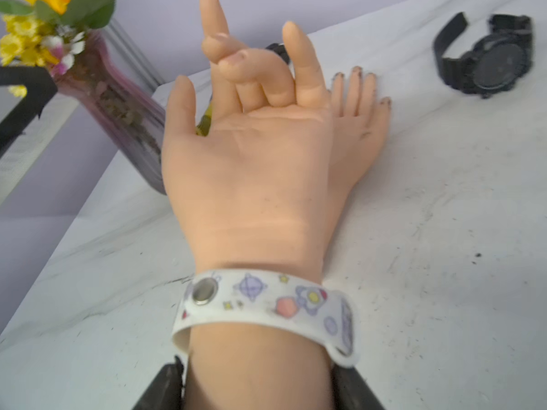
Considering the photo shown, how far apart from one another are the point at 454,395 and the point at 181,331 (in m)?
0.199

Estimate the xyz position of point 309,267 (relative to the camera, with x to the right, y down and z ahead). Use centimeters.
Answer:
(1.2, 2.0, 10.4)

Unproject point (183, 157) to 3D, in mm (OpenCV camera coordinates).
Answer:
(-42, -20, 138)

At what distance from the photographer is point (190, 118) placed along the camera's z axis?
6.50 inches

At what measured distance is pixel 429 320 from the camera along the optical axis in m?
0.234

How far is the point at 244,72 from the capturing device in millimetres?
149

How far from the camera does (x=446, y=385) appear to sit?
8.25 inches

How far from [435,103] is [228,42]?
0.268 m

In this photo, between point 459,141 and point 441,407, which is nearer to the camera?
point 441,407

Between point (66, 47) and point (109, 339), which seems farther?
point (109, 339)

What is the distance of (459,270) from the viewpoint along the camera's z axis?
0.242m

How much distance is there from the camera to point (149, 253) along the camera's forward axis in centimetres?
43.2

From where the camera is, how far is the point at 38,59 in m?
0.300

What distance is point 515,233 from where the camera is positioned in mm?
240

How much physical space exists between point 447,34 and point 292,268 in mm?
380

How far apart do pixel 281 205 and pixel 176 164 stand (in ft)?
0.184

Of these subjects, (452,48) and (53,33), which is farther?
(452,48)

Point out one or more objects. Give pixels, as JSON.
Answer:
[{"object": "white patterned snap band", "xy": [266, 306]}]
